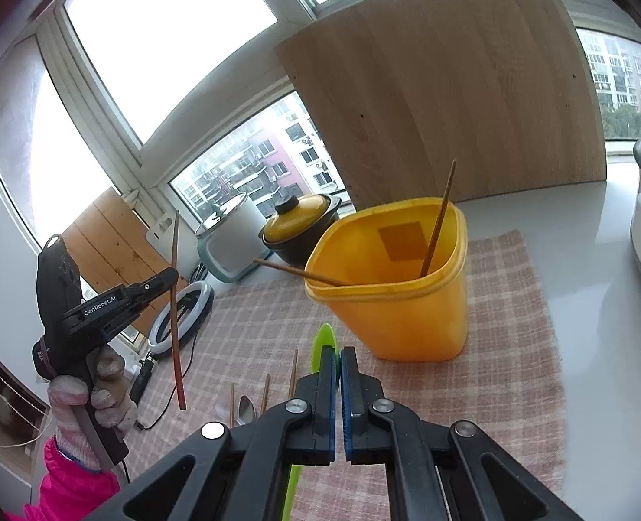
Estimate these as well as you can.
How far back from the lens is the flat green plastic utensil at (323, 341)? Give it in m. 0.126 meters
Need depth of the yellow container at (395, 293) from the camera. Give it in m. 0.178 meters
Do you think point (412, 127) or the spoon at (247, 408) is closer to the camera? The spoon at (247, 408)
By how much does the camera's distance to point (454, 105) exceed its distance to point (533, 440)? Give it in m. 0.210 meters
